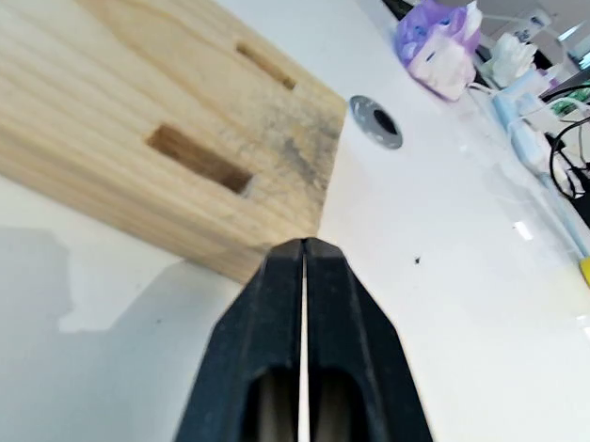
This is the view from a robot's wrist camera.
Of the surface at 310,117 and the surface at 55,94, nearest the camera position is the surface at 55,94.
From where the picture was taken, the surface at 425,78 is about 385mm away.
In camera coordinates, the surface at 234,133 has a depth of 120mm.
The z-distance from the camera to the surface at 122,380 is 81mm.
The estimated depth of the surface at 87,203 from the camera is 96mm.
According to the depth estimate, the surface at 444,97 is 409mm from the camera.
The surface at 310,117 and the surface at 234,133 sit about 50mm from each other.
